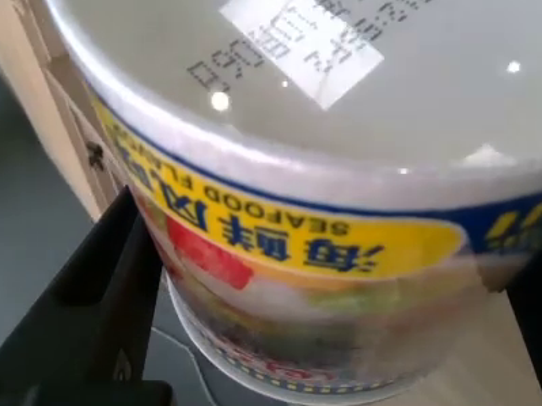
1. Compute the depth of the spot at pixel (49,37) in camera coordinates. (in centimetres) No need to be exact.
70 centimetres
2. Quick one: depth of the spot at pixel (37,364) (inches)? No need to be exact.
3 inches
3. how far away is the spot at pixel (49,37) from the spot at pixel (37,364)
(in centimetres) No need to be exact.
76 centimetres
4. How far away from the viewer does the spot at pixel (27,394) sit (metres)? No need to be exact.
0.07 metres
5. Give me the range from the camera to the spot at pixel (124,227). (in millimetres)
103 millimetres
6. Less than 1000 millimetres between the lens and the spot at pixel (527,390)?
yep
